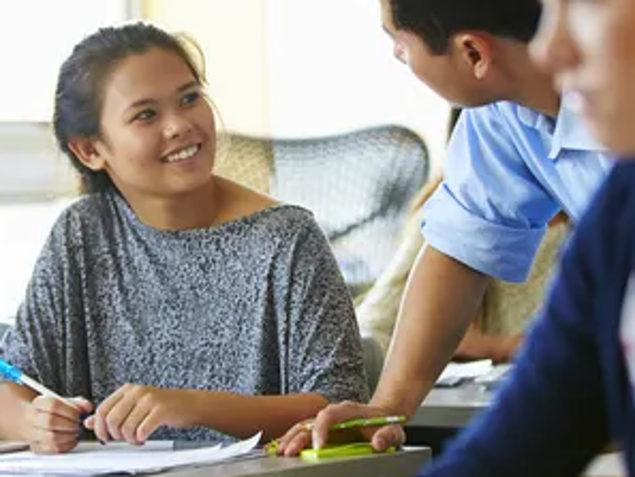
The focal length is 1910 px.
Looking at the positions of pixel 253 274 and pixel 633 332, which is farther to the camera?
pixel 253 274

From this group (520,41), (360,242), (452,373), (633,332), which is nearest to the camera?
(633,332)

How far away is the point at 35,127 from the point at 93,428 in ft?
9.90

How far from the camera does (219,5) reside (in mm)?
6114

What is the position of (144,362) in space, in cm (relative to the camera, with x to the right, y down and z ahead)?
(-26, 18, 283)

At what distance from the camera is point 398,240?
16.8 feet

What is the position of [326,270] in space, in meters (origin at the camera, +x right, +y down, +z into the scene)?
(0.01, 0.05, 2.76)

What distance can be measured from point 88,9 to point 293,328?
3244 mm

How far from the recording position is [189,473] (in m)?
2.13

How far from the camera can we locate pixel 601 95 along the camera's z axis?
119 cm

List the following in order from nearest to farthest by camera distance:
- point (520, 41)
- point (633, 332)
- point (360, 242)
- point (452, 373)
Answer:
point (633, 332), point (520, 41), point (452, 373), point (360, 242)

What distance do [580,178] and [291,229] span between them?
46 cm

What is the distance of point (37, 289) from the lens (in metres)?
2.88

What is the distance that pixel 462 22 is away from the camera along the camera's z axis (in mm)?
2492

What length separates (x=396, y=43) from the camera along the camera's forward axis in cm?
258

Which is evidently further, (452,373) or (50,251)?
(452,373)

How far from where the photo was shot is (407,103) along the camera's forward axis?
582cm

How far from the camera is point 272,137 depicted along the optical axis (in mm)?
5673

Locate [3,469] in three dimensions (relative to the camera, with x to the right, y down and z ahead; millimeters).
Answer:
(-366, 269, 2220)

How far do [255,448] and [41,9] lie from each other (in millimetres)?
3343

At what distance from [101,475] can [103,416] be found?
1.10 feet

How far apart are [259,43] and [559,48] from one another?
197 inches

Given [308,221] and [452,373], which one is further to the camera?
[452,373]
